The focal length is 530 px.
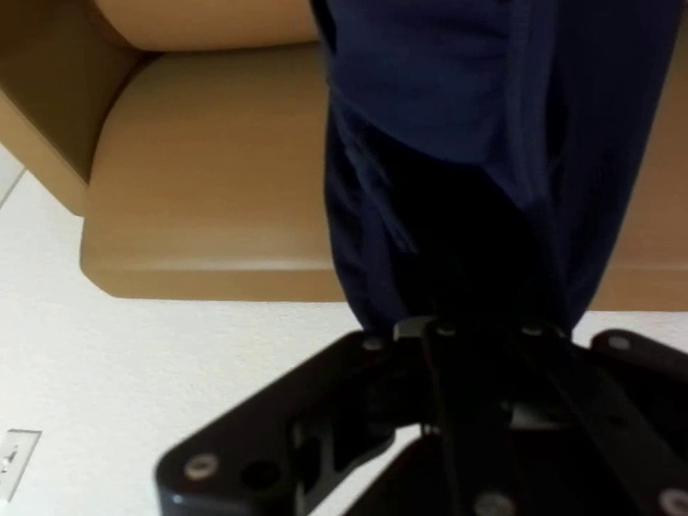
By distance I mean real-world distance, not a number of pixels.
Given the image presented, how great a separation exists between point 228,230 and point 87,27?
0.477 metres

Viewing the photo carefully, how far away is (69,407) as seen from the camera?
0.969 meters

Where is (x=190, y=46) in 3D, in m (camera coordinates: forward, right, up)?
(1.038, -0.298, 0.410)

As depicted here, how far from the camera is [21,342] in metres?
1.073

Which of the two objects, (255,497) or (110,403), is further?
(110,403)

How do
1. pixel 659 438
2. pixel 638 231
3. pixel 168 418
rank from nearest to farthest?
1. pixel 659 438
2. pixel 638 231
3. pixel 168 418

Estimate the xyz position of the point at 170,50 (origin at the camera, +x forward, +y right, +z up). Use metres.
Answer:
(1.060, -0.343, 0.411)

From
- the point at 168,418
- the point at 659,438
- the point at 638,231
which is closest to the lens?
the point at 659,438

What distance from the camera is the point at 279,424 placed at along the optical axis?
0.312 ft

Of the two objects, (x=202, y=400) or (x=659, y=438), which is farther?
(x=202, y=400)

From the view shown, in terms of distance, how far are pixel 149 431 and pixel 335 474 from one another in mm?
898

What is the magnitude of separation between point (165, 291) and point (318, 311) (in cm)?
29.6

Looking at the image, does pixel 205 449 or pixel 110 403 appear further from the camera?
pixel 110 403

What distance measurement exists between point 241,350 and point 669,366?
2.933 ft

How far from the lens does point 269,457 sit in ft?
0.290

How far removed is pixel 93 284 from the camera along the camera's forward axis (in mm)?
1112

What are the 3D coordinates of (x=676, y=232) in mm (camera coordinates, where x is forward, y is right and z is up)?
(698, 453, 35)

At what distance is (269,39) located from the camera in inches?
38.82

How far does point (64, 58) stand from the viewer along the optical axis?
3.118 ft

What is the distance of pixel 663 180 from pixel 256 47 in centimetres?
75.1

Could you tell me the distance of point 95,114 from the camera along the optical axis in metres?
1.030

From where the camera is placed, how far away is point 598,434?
0.084 meters

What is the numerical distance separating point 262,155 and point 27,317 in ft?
2.024
